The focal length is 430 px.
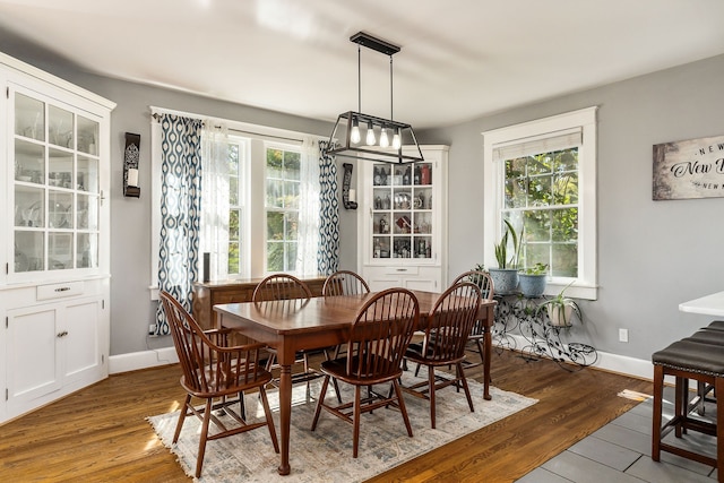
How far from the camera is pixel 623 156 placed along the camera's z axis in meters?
4.00

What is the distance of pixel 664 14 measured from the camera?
281 cm

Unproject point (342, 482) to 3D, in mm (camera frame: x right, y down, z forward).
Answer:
(-100, 1214, 2166)

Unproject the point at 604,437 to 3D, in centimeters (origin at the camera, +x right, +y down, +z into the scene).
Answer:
(152, 123, 270)

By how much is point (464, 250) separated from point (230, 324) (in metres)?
3.40

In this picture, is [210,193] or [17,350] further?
[210,193]

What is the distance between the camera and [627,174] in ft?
13.1

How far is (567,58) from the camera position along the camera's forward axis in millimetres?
3500

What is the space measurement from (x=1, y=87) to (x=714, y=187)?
17.4 feet

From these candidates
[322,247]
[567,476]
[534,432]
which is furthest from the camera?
[322,247]

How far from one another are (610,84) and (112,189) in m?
4.76

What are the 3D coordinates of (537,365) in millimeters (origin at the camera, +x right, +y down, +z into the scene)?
(1726, 1221, 4219)

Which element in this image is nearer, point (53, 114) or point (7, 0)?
point (7, 0)

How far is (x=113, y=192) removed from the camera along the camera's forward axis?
13.0 feet

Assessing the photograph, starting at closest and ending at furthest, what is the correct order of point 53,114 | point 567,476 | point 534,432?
point 567,476, point 534,432, point 53,114

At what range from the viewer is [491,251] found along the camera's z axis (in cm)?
509

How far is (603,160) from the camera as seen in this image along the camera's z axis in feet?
13.6

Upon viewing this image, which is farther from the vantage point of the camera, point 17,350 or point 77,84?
point 77,84

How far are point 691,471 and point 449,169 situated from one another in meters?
3.96

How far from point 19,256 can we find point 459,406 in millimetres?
3331

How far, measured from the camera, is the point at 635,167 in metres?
3.92

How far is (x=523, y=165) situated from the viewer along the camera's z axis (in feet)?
16.1

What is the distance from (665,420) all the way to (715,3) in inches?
107
